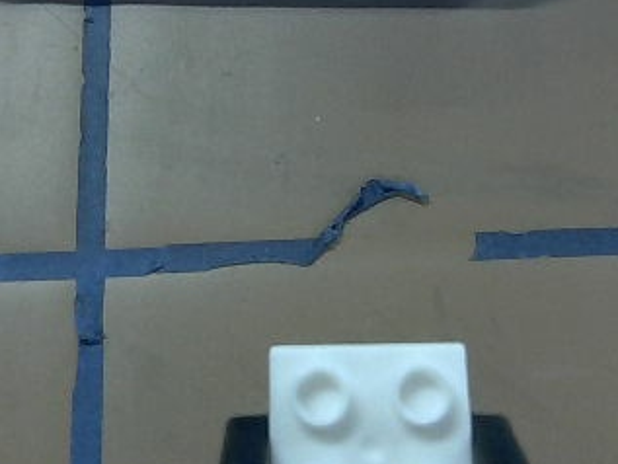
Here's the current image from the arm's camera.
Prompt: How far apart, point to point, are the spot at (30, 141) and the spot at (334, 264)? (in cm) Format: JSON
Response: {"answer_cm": 12.0}

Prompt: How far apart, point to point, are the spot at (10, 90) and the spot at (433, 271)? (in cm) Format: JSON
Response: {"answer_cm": 16.9}

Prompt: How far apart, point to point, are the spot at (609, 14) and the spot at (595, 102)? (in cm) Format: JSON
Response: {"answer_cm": 3.8}

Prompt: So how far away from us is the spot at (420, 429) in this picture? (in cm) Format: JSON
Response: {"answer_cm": 14.5}

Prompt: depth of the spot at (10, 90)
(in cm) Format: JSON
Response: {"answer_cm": 33.2}

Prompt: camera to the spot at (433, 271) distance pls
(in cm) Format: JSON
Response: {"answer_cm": 32.1}

